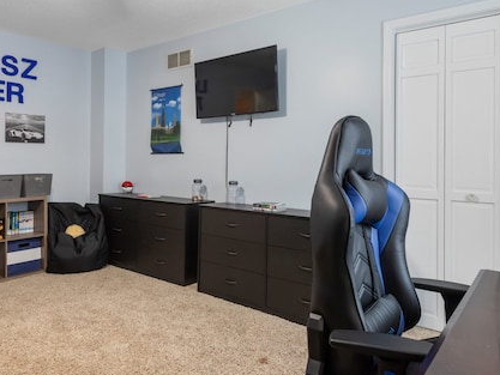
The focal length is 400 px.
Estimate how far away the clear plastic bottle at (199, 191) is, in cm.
408.6
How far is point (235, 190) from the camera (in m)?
3.76
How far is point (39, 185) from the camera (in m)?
4.07
